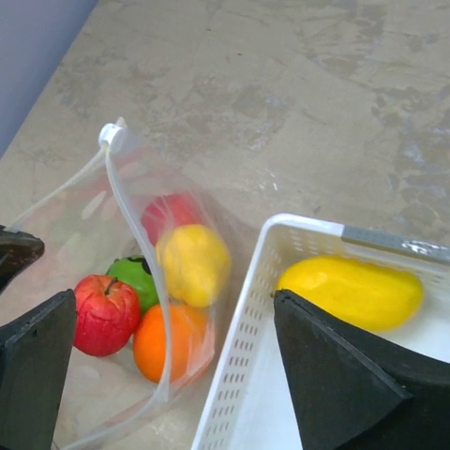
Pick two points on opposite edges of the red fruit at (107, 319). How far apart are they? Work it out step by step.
Real span ~ 6.8 cm
Opposite edges: (107, 276), (107, 355)
Apparent span = 355 - 276 = 79 px
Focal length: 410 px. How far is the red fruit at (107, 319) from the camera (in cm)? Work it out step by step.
Depth = focal length * real span / apparent span = 410 * 6.8 / 79 = 35.3 cm
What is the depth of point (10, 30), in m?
0.607
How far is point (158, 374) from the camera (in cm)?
34.7
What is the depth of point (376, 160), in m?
0.418
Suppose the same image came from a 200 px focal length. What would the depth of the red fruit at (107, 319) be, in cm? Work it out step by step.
Depth = focal length * real span / apparent span = 200 * 6.8 / 79 = 17.2 cm
